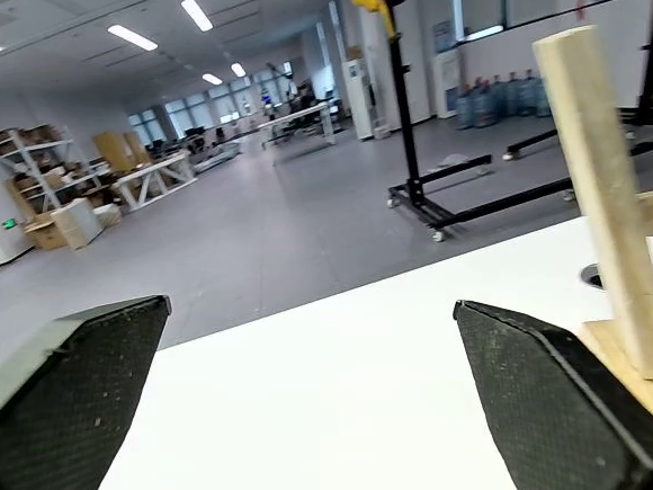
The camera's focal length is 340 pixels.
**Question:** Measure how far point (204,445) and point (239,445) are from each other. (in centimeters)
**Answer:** Estimated: 3.6 centimeters.

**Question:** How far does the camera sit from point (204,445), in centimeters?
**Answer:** It's about 29.2 centimeters away.

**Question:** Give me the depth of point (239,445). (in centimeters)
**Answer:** That's 28.3 centimeters.

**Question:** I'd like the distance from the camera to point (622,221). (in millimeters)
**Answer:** Around 195 millimeters.

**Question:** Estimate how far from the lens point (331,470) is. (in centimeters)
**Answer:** I'd estimate 24.1 centimeters.

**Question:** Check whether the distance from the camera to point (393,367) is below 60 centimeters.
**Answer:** Yep

